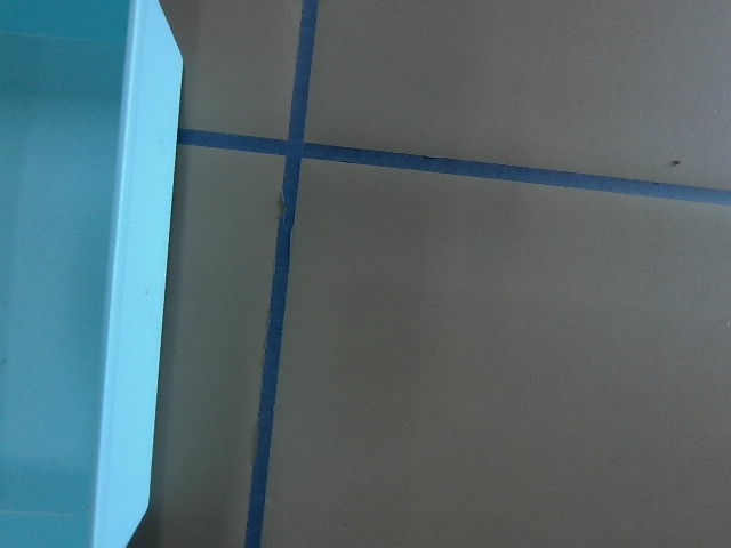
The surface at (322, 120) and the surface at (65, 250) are 18.6 cm apart.
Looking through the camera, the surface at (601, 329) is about 36.2 cm away.
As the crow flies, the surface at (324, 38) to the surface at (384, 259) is 15.3 cm.
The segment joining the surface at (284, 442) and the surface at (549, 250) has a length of 21.9 cm.
